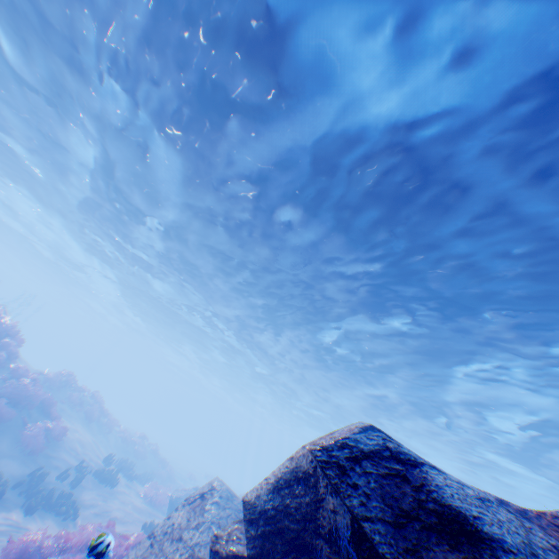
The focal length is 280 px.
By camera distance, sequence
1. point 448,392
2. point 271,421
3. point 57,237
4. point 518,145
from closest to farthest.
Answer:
point 518,145, point 448,392, point 57,237, point 271,421

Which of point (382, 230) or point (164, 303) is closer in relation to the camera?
point (382, 230)

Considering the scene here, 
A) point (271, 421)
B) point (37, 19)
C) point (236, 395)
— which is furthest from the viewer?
point (271, 421)

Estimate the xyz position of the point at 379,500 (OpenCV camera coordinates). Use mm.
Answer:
(764, 1684, 2163)

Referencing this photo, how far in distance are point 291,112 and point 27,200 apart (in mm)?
28519

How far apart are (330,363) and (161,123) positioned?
19219 millimetres

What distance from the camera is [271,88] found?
8367 mm

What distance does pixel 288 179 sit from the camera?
1061 centimetres

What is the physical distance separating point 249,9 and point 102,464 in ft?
74.9

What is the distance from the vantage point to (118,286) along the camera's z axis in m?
34.1

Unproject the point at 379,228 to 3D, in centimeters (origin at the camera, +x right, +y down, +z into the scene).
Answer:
(369, -186, 1045)

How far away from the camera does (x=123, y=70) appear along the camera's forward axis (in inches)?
403

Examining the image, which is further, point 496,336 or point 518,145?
point 496,336

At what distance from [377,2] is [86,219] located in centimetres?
2390

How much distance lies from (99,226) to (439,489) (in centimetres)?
2598

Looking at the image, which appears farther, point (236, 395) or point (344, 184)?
point (236, 395)

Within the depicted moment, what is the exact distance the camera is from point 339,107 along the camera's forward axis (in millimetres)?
7931

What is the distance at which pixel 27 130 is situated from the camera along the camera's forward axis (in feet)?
53.4

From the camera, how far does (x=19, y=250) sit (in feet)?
146

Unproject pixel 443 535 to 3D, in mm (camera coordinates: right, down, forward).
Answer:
(1144, 1781, 1979)

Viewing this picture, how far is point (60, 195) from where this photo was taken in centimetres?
2116

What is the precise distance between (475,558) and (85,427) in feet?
81.5

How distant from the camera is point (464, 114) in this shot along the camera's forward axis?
6.81m
